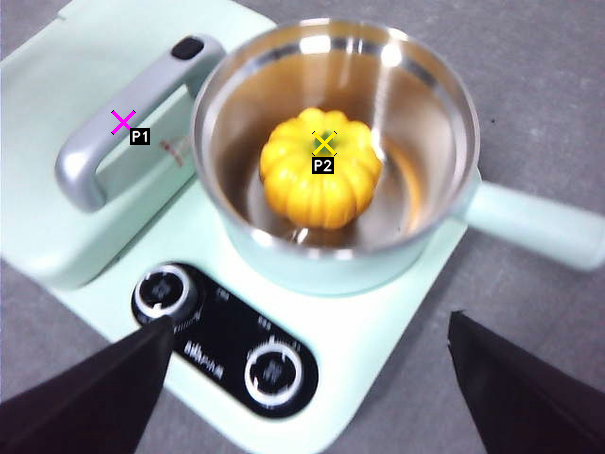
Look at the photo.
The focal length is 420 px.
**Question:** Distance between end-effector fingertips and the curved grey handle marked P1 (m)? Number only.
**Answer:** 0.193

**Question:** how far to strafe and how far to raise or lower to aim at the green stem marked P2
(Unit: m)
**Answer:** right 0.008 and up 0.025

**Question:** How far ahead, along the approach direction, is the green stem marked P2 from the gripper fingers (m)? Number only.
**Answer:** 0.157

